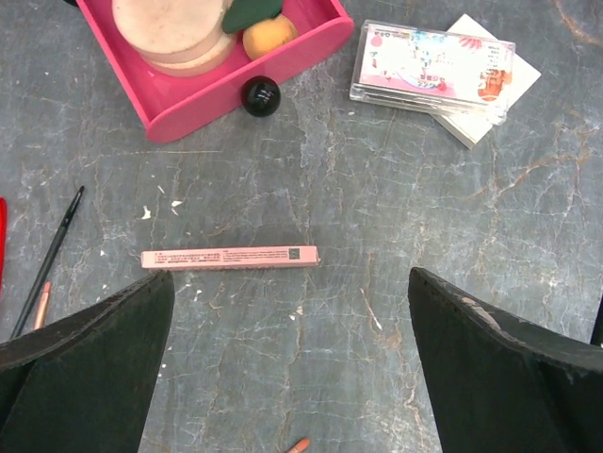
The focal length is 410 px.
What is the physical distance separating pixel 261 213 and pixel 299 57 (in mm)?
124

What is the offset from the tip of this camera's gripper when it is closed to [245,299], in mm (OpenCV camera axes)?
(-39, 37, 162)

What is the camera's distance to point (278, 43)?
30.0 centimetres

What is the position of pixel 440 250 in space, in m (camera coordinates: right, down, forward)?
(0.106, 0.018, 0.314)

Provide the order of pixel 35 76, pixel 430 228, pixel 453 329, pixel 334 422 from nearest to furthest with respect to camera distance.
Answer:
pixel 453 329
pixel 334 422
pixel 430 228
pixel 35 76

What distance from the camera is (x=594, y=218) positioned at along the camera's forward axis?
316 mm

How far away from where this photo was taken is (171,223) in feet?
1.055

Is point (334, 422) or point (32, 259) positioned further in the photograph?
point (32, 259)

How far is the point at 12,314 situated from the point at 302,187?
24.9 cm

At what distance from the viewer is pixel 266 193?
324 mm

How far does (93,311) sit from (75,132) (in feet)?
0.947

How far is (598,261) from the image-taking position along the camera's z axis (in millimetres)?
310

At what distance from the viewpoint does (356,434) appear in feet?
0.967

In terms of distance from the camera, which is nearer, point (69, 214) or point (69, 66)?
point (69, 214)

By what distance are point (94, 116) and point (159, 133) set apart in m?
0.077

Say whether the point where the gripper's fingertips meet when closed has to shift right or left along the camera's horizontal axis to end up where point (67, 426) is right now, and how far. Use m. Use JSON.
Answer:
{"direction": "left", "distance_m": 0.041}

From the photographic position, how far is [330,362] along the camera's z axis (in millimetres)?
303

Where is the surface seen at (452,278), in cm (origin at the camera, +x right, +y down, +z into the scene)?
(11.5, 4.0, 31.1)

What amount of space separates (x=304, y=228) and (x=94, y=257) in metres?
0.168

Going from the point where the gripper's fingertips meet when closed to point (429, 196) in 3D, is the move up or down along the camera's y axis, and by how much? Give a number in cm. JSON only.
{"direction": "up", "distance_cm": 4.2}

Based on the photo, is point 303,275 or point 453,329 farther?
point 303,275

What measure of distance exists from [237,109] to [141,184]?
3.90 inches

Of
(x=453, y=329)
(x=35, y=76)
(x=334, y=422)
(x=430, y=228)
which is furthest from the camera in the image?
(x=35, y=76)

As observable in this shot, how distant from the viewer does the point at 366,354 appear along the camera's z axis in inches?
11.94

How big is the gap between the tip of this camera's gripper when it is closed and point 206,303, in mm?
180

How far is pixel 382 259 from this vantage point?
1.030 feet

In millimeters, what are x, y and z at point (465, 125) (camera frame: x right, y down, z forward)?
(126, -77, 313)
